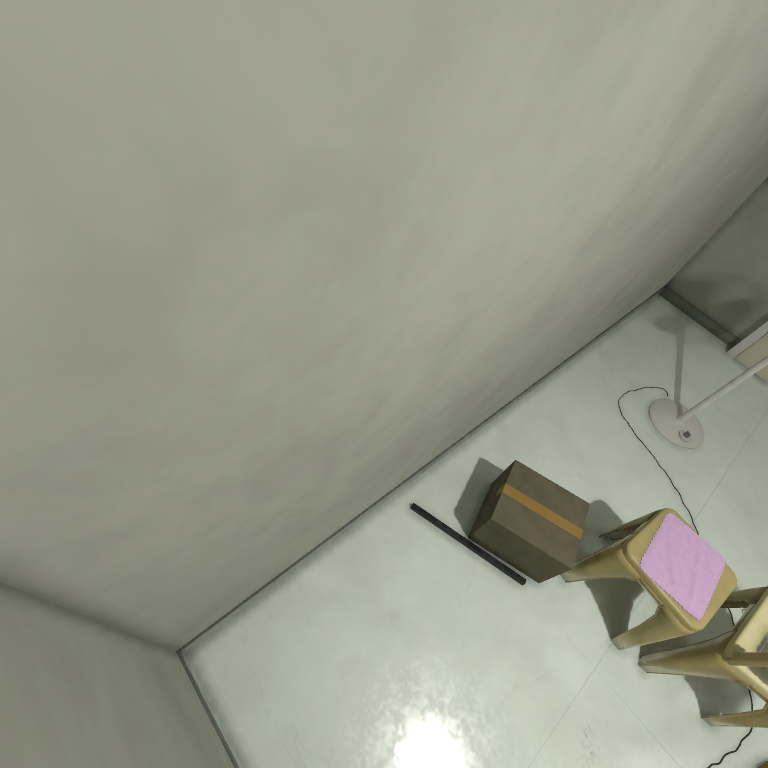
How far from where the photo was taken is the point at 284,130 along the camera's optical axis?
0.331 meters

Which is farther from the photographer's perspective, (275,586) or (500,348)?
(275,586)

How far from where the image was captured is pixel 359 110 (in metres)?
0.362

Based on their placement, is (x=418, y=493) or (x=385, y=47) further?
(x=418, y=493)

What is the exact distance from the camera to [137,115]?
0.262 m

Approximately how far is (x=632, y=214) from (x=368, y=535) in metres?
1.437

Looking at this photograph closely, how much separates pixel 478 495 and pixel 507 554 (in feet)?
0.950

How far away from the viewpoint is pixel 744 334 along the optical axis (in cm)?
290.2

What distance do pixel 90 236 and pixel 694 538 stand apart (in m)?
1.969

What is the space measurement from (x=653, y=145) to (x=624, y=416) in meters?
1.859

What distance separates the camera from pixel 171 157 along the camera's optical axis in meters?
0.292

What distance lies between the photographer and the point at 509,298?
3.251 feet

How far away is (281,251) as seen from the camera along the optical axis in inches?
16.54

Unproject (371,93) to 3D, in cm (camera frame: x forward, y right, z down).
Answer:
(35.8, -1.0, -24.2)

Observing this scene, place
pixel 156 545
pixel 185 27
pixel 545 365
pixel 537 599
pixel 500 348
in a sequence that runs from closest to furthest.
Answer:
1. pixel 185 27
2. pixel 156 545
3. pixel 500 348
4. pixel 537 599
5. pixel 545 365

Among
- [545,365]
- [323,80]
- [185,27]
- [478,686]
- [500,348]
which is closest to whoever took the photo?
[185,27]

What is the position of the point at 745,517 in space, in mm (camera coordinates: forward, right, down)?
(2183, 1833, 677)

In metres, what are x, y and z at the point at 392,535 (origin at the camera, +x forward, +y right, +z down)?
(1.784, 0.035, 0.628)

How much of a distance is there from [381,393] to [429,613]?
115.1cm

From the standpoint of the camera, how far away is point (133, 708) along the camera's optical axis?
70.4cm

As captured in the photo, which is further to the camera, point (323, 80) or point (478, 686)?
point (478, 686)

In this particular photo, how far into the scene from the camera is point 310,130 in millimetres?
346

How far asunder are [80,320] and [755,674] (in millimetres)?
1967
